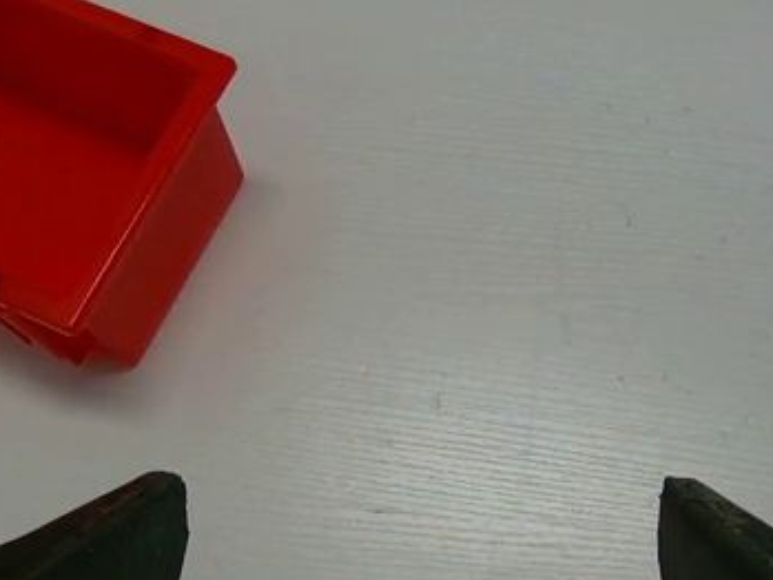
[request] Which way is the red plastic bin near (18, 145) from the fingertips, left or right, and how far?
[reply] 19.4 cm to the left
